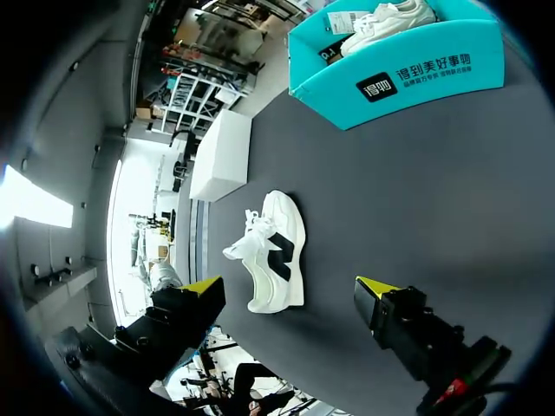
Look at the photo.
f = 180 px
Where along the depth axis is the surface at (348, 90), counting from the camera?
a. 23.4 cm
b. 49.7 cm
a.
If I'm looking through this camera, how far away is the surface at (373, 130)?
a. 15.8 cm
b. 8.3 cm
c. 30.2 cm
c.
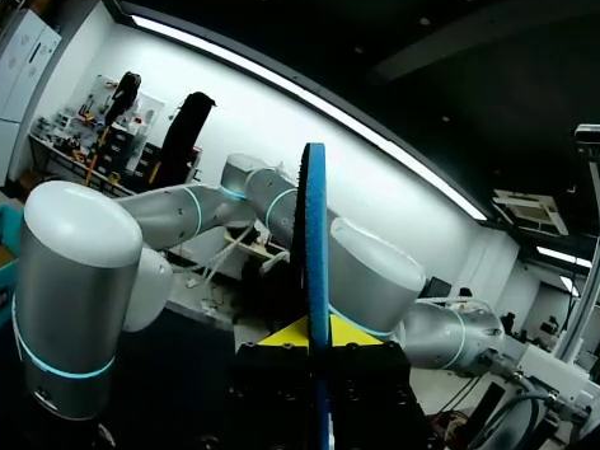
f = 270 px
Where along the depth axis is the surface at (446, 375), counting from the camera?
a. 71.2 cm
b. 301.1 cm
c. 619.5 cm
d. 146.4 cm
b.
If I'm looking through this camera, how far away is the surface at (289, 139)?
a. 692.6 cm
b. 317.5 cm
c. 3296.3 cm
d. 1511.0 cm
b.
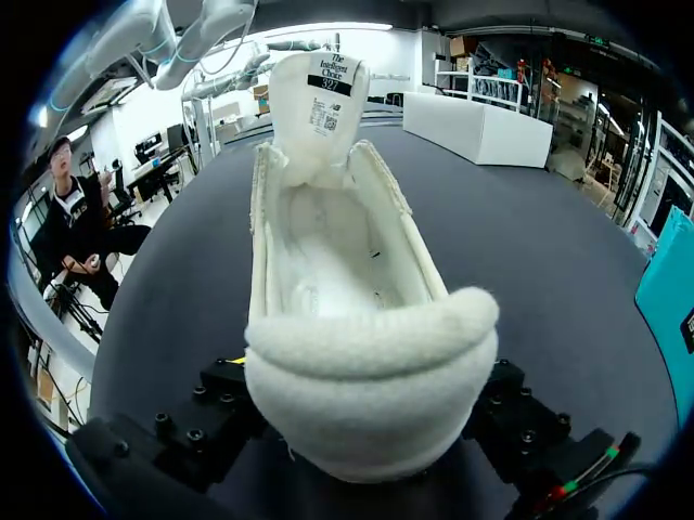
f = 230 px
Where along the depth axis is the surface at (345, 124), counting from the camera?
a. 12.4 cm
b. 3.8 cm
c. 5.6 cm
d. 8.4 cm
a.
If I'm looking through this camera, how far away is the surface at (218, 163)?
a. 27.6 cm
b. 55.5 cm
b.
